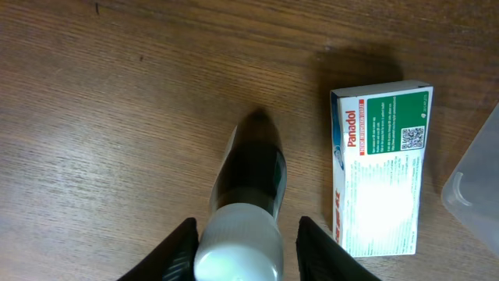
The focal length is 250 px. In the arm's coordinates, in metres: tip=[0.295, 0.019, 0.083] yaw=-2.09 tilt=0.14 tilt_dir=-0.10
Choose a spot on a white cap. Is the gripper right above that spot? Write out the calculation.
White cap: at (239, 250)
Spot straight below the gripper: (248, 230)
Gap right in the picture ≈ -0.002 m
Gap up in the picture ≈ 0.007 m, ignoring height (the point only appears below the landing spot because of the viewpoint)
Picture right, in the arm's axes = (cos(yaw), sin(yaw)) = (cos(-2.09), sin(-2.09)) = (-0.496, -0.868)
Picture up, in the arm's axes = (-sin(yaw), cos(yaw)) = (0.868, -0.496)
Move = gap right × picture right + gap up × picture up = -0.002 × (-0.496, -0.868) + 0.007 × (0.868, -0.496) = (0.007, -0.002) m
Target = tip + move = (0.295, 0.019) + (0.007, -0.002) = (0.302, 0.017) m
Distance to move = √(0.007² + (-0.002)²) = 0.007 m
Lined up (within 0.02 m)? 0.007 < 0.02, so yes
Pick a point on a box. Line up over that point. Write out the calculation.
Box: at (380, 112)
Spot straight below the gripper: (248, 230)
Gap right in the picture ≈ 0.070 m
Gap up in the picture ≈ 0.033 m
Picture right, in the arm's axes = (cos(yaw), sin(yaw)) = (cos(-2.09), sin(-2.09)) = (-0.496, -0.868)
Picture up, in the arm's axes = (-sin(yaw), cos(yaw)) = (0.868, -0.496)
Move = gap right × picture right + gap up × picture up = 0.070 × (-0.496, -0.868) + 0.033 × (0.868, -0.496) = (-0.006, -0.077) m
Target = tip + move = (0.295, 0.019) + (-0.006, -0.077) = (0.289, -0.058) m
Distance to move = √((-0.006)² + (-0.077)²) = 0.077 m
Lined up to begin with (within 0.02 m)? 0.077 ≥ 0.02, so no
